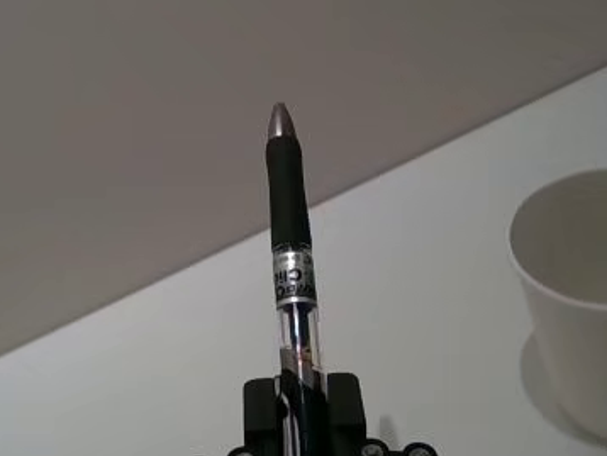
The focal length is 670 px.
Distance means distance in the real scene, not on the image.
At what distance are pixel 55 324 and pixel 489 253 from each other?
1.106ft

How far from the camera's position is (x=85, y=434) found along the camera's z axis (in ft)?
1.338

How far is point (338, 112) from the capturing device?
523 millimetres

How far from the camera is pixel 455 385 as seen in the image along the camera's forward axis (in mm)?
371

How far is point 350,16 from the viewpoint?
19.07 inches

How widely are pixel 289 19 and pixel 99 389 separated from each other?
0.284 m

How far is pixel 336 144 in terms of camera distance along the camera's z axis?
1.758ft

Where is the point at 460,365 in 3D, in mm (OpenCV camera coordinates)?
(86, 75, 379)

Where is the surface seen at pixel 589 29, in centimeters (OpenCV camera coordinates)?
(23.9, -16.6, 55.6)

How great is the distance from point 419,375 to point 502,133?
250mm

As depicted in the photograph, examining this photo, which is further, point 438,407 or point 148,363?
point 148,363

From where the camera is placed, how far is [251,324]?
0.448 meters

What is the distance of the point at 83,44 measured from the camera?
0.434m

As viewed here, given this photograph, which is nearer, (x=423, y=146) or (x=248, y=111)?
(x=248, y=111)

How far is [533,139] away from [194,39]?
10.76 inches

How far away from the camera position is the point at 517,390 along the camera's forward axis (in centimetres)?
36.1
